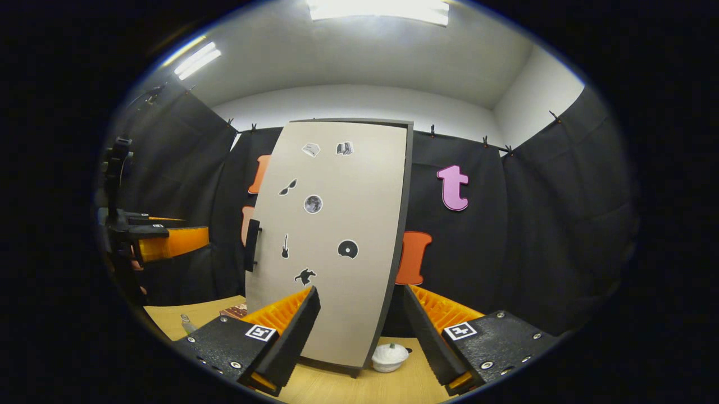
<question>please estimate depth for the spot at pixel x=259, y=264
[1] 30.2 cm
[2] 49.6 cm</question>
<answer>[1]</answer>
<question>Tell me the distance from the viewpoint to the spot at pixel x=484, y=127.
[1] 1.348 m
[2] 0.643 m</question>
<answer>[1]</answer>
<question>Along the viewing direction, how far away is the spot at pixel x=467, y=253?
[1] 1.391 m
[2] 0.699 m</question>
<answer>[2]</answer>
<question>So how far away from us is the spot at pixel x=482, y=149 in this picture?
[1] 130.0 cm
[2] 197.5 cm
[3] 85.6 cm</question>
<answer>[3]</answer>
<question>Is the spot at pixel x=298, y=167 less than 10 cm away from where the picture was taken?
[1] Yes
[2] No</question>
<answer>[2]</answer>
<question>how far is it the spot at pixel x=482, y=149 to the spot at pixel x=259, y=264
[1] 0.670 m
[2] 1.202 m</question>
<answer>[2]</answer>
